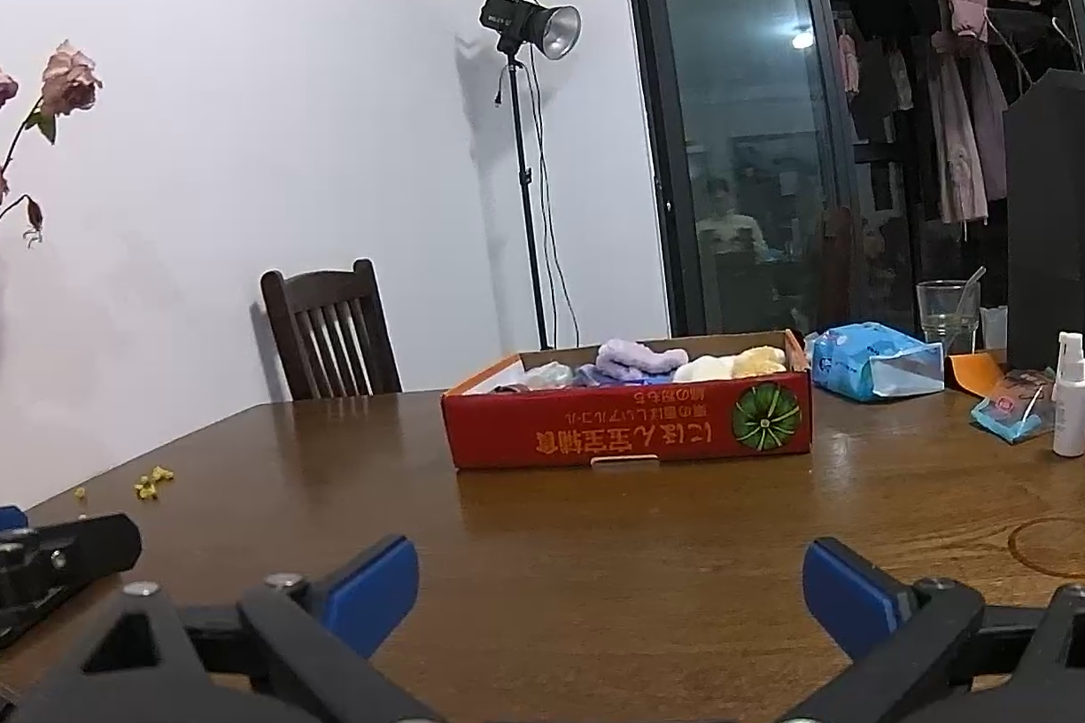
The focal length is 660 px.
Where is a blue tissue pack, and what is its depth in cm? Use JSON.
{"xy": [864, 360], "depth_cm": 64.4}
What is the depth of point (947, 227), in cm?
317.5
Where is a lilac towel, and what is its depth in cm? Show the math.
Location: (623, 360)
Opposite edges: (597, 356), (675, 369)
Span in pixels = sqrt((675 - 597)^2 + (369 - 356)^2) = 79 px
Real span ≈ 8.3 cm
Depth = focal length * real span / span in pixels = 660 * 8.3 / 79 = 69.3 cm
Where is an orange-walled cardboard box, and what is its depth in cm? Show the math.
Location: (741, 415)
Opposite edges: (444, 416), (810, 390)
Span in pixels = sqrt((810 - 444)^2 + (416 - 390)^2) = 367 px
Real span ≈ 31.6 cm
Depth = focal length * real span / span in pixels = 660 * 31.6 / 367 = 56.8 cm
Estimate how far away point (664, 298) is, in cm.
210.7
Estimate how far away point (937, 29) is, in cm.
214.6
